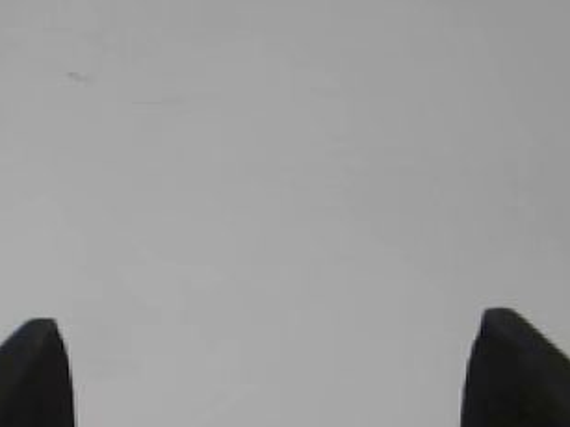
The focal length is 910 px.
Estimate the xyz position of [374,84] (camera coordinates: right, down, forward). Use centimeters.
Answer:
(4.7, -6.8, 47.7)

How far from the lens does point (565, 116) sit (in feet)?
1.539

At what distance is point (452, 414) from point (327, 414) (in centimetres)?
5.0

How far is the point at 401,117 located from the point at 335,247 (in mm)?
90

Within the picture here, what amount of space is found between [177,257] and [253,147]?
0.074 meters

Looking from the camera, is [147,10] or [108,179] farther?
[147,10]

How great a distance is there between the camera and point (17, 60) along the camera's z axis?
476 millimetres

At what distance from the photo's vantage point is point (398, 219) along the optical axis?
42.3 cm

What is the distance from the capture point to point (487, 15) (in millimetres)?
515

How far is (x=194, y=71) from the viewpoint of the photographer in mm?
477

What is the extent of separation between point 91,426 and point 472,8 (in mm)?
316

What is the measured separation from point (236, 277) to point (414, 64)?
16.7cm

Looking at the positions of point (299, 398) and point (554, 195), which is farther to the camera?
point (554, 195)

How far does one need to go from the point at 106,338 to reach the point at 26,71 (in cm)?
16.7

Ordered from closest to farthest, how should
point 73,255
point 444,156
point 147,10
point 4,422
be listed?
point 4,422
point 73,255
point 444,156
point 147,10

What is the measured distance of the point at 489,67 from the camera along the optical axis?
0.489m

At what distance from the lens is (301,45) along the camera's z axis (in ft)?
1.620

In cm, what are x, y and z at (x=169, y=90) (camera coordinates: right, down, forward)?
(-5.9, -6.4, 46.8)

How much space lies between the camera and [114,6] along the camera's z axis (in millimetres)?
506

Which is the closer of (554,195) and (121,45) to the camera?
(554,195)

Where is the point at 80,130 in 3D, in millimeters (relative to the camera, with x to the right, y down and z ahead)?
(-100, -41, 448)

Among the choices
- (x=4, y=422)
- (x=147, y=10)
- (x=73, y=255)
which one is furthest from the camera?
(x=147, y=10)

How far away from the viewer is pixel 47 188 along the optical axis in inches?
16.74
